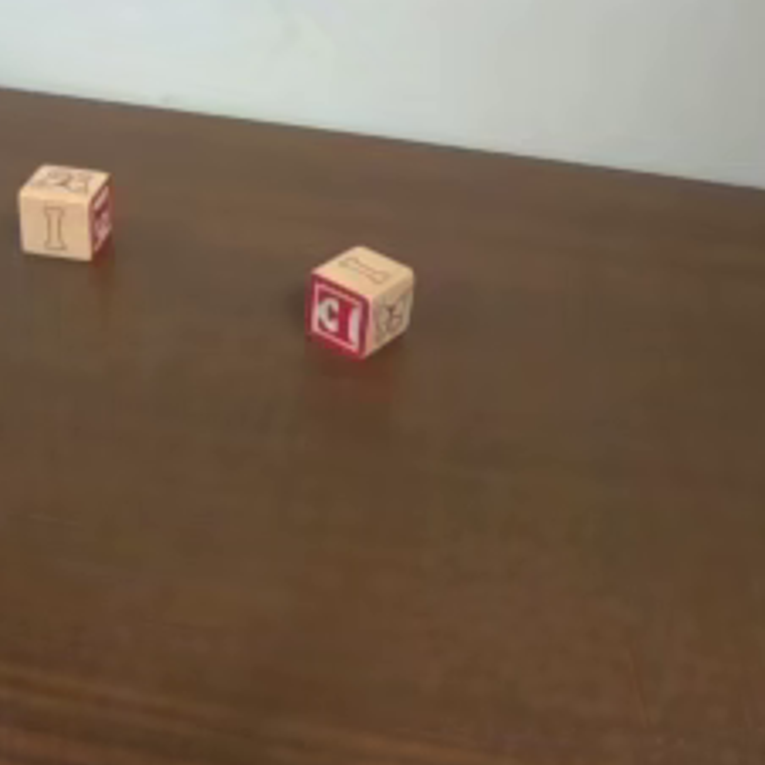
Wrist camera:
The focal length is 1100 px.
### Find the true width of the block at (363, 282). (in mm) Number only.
40

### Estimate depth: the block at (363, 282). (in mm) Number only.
429

